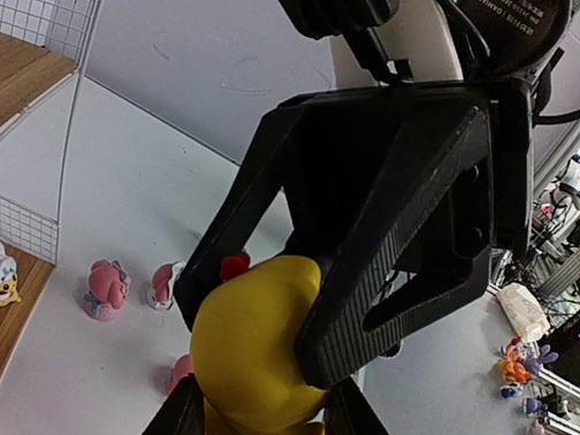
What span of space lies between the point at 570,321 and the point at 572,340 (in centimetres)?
15.2

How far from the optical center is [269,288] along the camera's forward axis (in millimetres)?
86

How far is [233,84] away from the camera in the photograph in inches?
27.49

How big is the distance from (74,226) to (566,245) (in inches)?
142.83

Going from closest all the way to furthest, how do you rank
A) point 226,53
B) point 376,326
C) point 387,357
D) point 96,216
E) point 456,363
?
point 376,326, point 96,216, point 387,357, point 456,363, point 226,53

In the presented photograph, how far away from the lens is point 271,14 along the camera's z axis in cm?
61.8

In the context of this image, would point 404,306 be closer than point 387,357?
Yes

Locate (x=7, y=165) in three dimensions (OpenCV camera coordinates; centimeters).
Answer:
(-39.4, -6.8, 44.4)

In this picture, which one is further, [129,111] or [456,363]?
[129,111]

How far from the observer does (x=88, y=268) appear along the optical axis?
413 millimetres

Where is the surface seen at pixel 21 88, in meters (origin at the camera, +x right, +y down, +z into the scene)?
(-0.167, -0.079, 0.194)

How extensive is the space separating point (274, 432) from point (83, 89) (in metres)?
0.765

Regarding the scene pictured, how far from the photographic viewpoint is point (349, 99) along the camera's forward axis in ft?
0.427

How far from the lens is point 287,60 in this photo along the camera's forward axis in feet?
2.153

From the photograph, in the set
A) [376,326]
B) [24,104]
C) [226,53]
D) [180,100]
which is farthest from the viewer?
[180,100]

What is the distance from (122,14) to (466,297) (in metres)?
0.794

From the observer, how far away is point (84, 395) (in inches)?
12.24

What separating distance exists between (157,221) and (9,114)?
1.163 ft

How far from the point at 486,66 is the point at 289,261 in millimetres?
128

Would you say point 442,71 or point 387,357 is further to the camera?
point 387,357

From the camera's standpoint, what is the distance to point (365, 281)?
0.088 meters

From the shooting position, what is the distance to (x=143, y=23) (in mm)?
665

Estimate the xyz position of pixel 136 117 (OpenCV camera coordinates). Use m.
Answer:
(-0.288, -0.185, 0.679)
